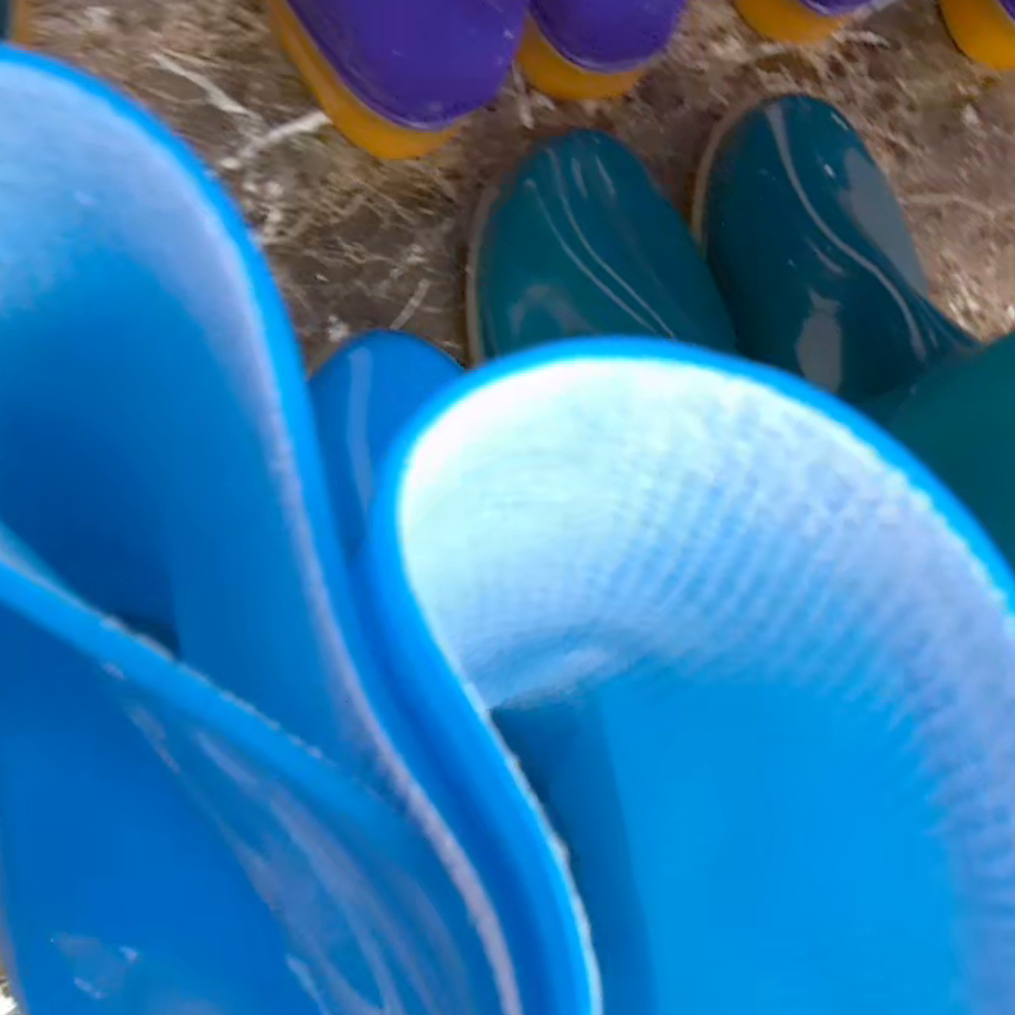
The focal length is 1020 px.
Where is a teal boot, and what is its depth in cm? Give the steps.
Position in the image: (587, 259)
Edges: (471, 249), (692, 240)
Apparent size = sqrt((692 - 471)**2 + (249 - 240)**2) = 221 px
Real size ~ 7.5 cm
Distance = focal length * real size / apparent size = 1020 * 7.5 / 221 = 34.6 cm
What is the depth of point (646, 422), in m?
0.085
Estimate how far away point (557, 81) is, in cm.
37.4
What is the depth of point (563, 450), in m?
0.087
